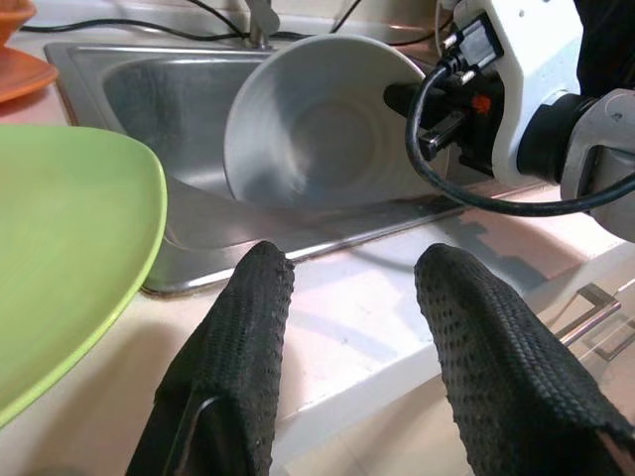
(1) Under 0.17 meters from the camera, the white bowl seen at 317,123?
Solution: Nope
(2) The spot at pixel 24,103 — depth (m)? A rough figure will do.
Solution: 0.30 meters
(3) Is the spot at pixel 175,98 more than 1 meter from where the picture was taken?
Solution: Nope
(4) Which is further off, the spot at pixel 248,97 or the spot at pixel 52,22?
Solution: The spot at pixel 52,22
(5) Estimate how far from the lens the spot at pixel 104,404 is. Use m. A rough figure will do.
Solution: 0.12 meters
